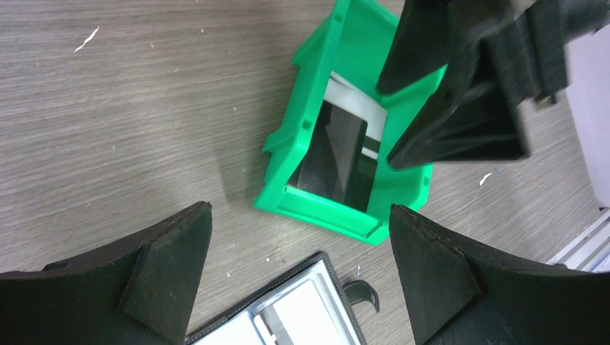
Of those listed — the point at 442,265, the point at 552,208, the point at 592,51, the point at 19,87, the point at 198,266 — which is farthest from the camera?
the point at 592,51

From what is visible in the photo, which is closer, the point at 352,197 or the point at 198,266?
the point at 198,266

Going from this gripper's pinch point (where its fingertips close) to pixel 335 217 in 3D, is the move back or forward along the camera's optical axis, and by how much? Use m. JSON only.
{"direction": "forward", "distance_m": 0.104}

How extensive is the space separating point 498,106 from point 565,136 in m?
0.50

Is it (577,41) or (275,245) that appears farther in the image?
(577,41)

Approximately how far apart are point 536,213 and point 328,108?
0.38 m

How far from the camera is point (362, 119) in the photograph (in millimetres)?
298

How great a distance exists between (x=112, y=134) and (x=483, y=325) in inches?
9.57

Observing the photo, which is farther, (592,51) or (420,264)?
(592,51)

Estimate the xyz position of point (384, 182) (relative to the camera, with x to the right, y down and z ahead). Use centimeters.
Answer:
(7.2, 0.8, 28.2)

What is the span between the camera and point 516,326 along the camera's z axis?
6.1 cm

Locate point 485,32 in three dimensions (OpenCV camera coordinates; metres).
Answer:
(0.064, -0.050, 0.109)

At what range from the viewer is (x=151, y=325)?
0.302ft

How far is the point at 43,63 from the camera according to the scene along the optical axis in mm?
208

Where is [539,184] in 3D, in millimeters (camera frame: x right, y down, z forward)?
(354, 15, 465)

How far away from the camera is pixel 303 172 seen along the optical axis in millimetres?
266

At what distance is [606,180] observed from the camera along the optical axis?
54.1 centimetres

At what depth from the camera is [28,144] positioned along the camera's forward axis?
0.656ft

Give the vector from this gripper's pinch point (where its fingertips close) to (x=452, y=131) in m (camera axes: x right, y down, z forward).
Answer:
(0.085, -0.042, 0.025)

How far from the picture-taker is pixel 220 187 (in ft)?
0.83

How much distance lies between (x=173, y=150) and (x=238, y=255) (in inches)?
3.86

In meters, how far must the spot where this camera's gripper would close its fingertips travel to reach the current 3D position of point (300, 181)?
0.12

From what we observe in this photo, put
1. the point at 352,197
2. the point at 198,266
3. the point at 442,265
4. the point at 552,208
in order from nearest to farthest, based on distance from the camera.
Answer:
the point at 442,265 → the point at 198,266 → the point at 352,197 → the point at 552,208

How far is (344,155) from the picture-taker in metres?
0.28

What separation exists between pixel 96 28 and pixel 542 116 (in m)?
0.59

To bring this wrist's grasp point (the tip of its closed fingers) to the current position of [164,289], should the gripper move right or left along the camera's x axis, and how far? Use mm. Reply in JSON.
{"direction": "left", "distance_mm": 43}

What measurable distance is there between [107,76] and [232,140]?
0.10 m
